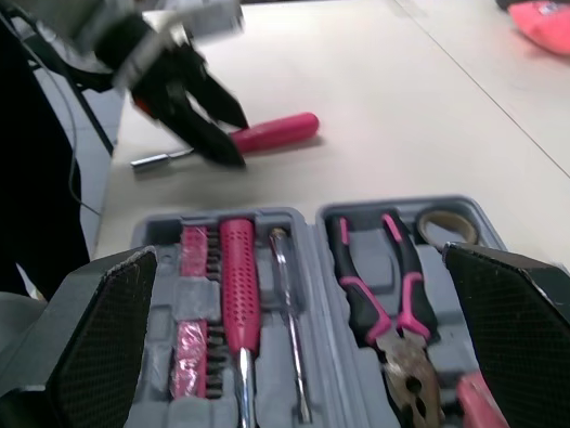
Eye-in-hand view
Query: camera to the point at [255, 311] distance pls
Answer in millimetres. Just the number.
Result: 249
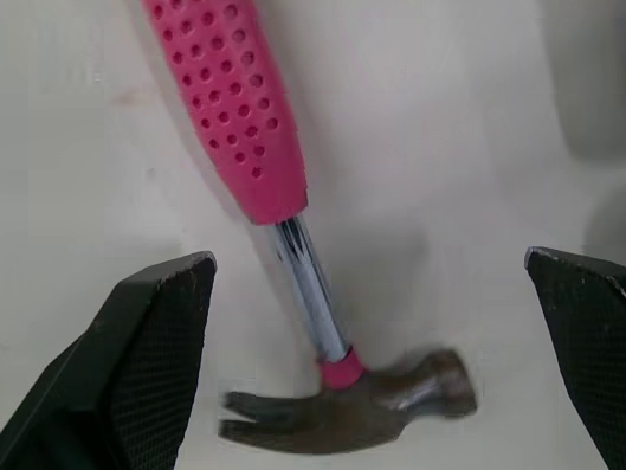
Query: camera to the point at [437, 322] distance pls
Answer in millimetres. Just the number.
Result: 127
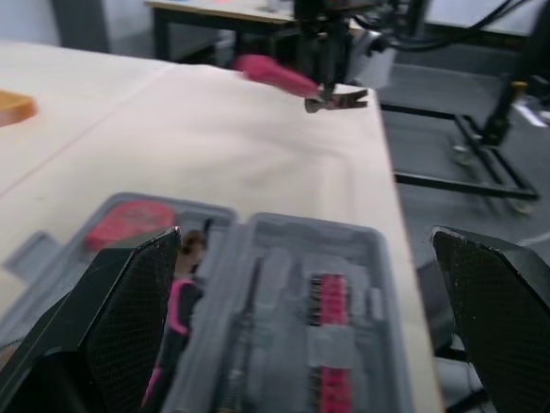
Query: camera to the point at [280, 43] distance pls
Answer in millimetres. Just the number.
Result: 315
